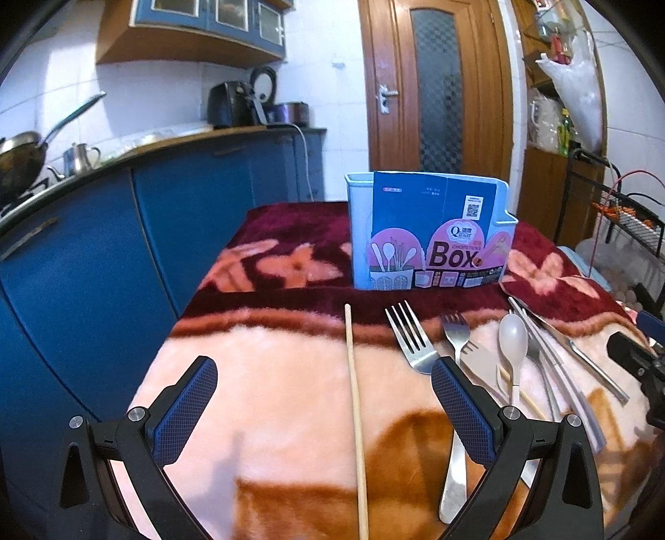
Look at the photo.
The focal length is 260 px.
the spot at pixel x=244, y=477 camera depth (metres) = 0.111
the spot at pixel x=405, y=160 camera depth (metres) = 1.312
the spot at pixel x=498, y=182 camera depth (metres) = 0.240
the spot at pixel x=447, y=269 camera depth (metres) = 0.237
